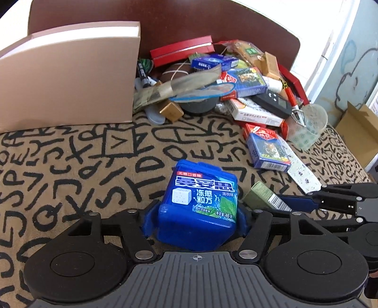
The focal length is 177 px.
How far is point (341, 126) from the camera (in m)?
0.91
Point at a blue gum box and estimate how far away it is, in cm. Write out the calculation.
Position in the image: (199, 203)
Endpoints: (162, 197), (236, 218)
Size in pixels = sqrt((236 - 162)^2 + (218 - 197)^2) = 77 px
Physical size ≈ 5.1 cm
Distance = focal length * physical size / size in pixels = 177 * 5.1 / 77 = 11.7 cm
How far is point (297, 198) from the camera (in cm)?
17.3
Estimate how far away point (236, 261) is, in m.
0.06
